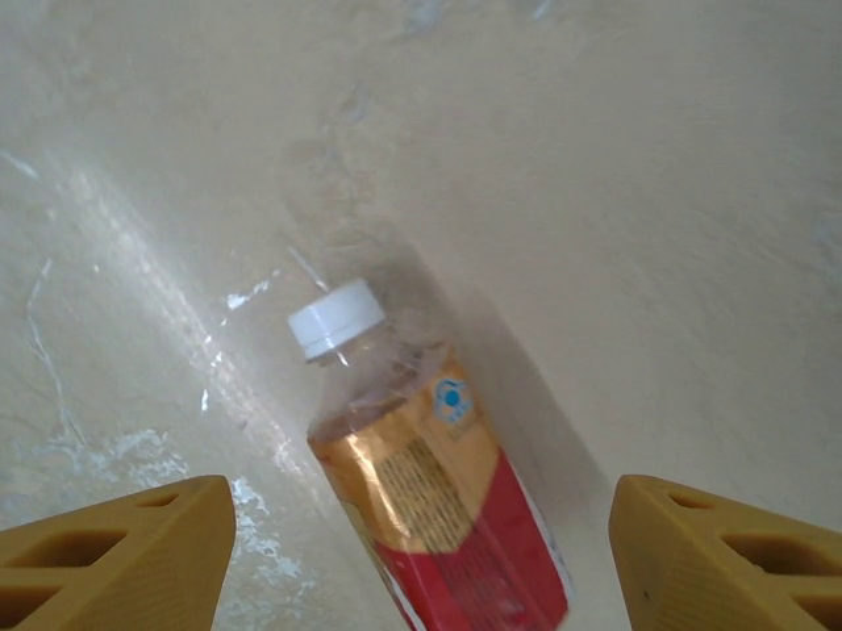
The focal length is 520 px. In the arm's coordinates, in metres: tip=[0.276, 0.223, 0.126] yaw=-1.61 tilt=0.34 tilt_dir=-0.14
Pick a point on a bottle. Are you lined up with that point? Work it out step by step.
Bottle: at (401, 439)
Where the gripper would land: (416, 391)
Offset right in the picture ≈ -0.004 m
Offset up in the picture ≈ -0.013 m
Picture right, in the arm's axes = (cos(yaw), sin(yaw)) = (cos(-1.61), sin(-1.61)) = (-0.039, -0.999)
Picture up, in the arm's axes = (-sin(yaw), cos(yaw)) = (0.999, -0.039)
Move = offset right × picture right + offset up × picture up = -0.004 × (-0.039, -0.999) + (-0.013) × (0.999, -0.039) = (-0.013, 0.005) m
Target = tip + move = (0.276, 0.223) + (-0.013, 0.005) = (0.263, 0.228) m
Length of the move = √((-0.013)² + 0.005²) = 0.014 m
Lined up (within 0.02 m)? 0.014 < 0.02, so yes
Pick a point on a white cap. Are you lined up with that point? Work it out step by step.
White cap: at (344, 314)
Where the gripper would land: (416, 391)
Offset right in the picture ≈ -0.023 m
Offset up in the picture ≈ 0.023 m
Picture right, in the arm's axes = (cos(yaw), sin(yaw)) = (cos(-1.61), sin(-1.61)) = (-0.039, -0.999)
Picture up, in the arm's axes = (-sin(yaw), cos(yaw)) = (0.999, -0.039)
Move = offset right × picture right + offset up × picture up = -0.023 × (-0.039, -0.999) + 0.023 × (0.999, -0.039) = (0.024, 0.022) m
Target = tip + move = (0.276, 0.223) + (0.024, 0.022) = (0.300, 0.245) m
Length of the move = √(0.024² + 0.022²) = 0.033 m
Lined up (within 0.02 m)? 0.033 ≥ 0.02, so no
